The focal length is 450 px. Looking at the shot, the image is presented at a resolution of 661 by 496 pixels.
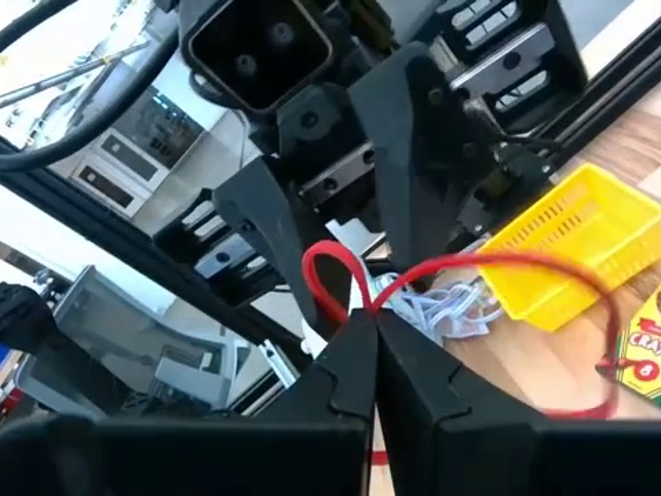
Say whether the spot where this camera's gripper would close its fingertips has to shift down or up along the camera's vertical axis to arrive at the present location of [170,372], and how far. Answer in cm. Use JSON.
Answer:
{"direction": "down", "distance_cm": 39.7}

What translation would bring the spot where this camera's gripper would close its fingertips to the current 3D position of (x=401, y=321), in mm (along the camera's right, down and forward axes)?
(5, -3, -14)

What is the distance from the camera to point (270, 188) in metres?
0.166

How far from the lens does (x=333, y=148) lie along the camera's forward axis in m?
0.184

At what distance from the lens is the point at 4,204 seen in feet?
11.475

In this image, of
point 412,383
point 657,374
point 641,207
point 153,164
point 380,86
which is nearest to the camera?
point 412,383

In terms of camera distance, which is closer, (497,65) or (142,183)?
(497,65)

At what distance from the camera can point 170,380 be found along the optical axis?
1.466 meters

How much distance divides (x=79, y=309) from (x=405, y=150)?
1614mm

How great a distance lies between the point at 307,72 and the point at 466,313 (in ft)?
1.259

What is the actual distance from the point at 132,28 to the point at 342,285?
16.653ft

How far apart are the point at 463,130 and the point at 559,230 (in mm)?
383

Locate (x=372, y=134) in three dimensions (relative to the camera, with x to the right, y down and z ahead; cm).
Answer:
(1.4, -3.7, 14.6)

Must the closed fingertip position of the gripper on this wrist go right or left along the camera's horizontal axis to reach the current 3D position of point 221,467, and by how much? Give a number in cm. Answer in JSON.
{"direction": "left", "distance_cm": 1.9}

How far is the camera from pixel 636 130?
0.508 m

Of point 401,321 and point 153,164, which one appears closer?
point 401,321

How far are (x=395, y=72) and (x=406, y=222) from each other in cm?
5.4

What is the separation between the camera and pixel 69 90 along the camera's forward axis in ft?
14.053

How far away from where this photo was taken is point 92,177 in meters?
4.802

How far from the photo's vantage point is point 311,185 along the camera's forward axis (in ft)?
0.610

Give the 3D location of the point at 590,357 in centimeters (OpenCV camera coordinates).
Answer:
(23.1, 9.7, 39.4)

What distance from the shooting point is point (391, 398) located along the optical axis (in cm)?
8.2

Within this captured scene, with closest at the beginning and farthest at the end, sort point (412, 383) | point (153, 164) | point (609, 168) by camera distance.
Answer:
1. point (412, 383)
2. point (609, 168)
3. point (153, 164)

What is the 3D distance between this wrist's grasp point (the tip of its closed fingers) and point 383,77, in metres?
0.085

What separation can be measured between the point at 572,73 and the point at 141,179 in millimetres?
5290

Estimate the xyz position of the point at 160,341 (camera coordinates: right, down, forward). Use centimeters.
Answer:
(-62.4, 34.1, 163.6)

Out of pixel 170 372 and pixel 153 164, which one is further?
pixel 153 164
